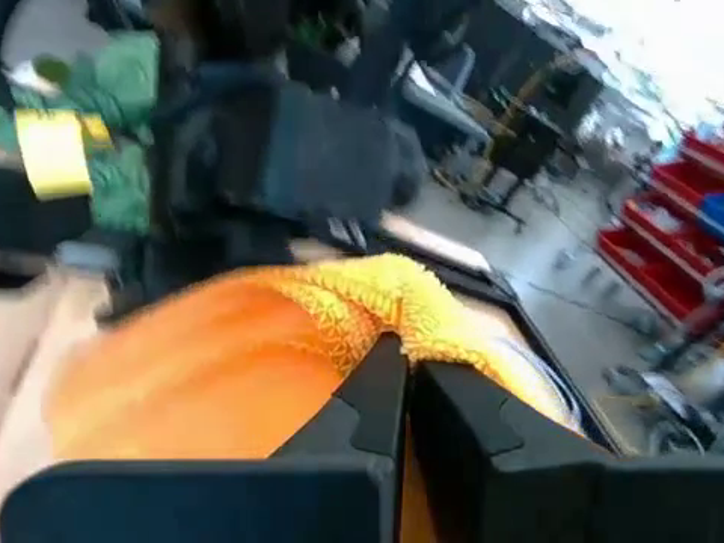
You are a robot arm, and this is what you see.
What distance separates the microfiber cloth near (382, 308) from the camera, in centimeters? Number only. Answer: 10.3
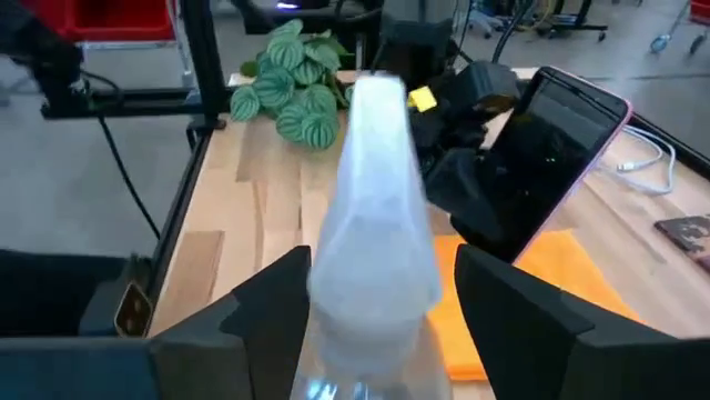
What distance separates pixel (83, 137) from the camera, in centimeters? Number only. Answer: 215.7
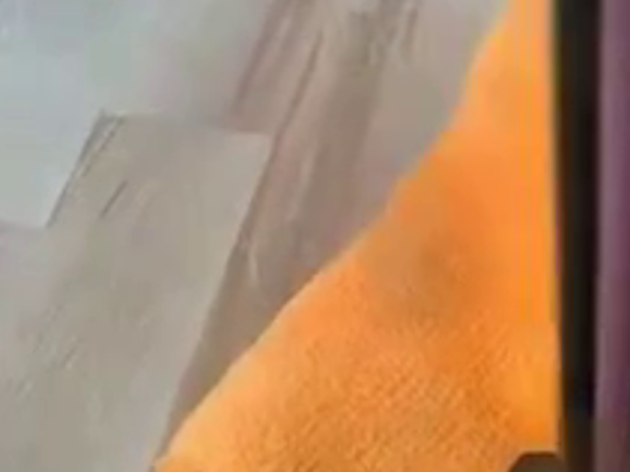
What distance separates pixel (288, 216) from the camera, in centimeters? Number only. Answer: 21.8
